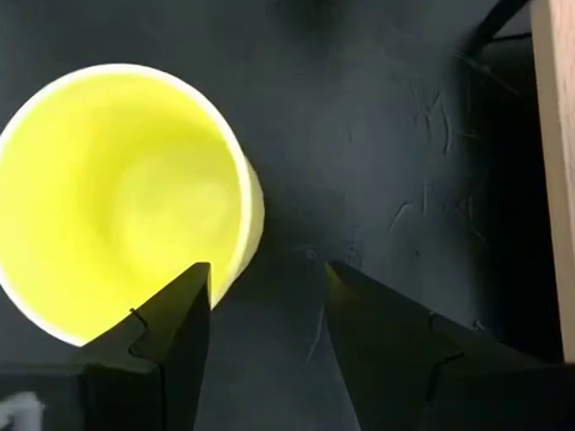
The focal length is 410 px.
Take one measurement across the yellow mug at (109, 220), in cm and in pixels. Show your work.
Real size ≈ 8.1 cm
Edges: (41, 326), (195, 90)
Size in pixels = √((195 − 41)² + (326 − 90)²) = 282 px
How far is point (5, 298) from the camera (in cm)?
21.4
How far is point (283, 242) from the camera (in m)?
0.189
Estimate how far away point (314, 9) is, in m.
0.189
